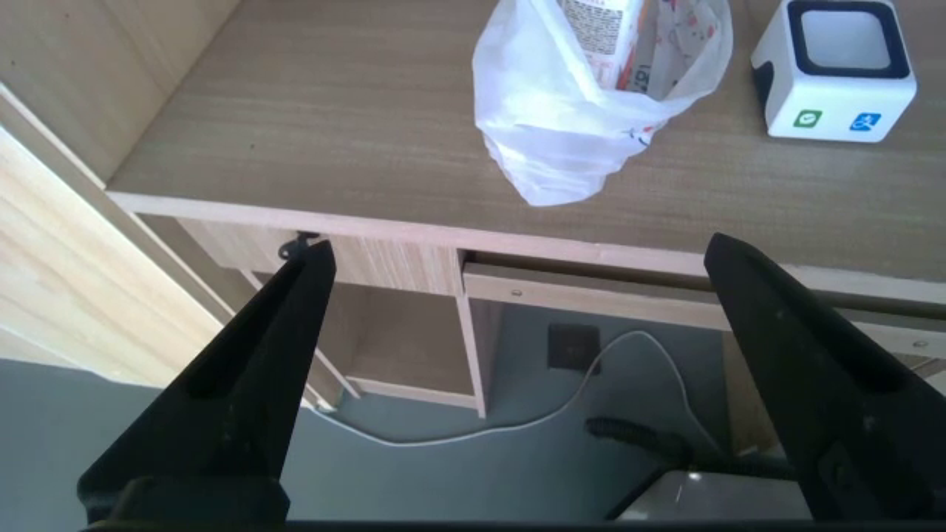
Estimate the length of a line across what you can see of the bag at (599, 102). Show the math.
Actual span ≈ 16.1 cm
Edge pixels: (475, 102), (692, 102)
Span in pixels = 692 - 475 = 217 px
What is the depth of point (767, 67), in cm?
43.7
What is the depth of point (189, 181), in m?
0.444
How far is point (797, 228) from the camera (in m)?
0.385
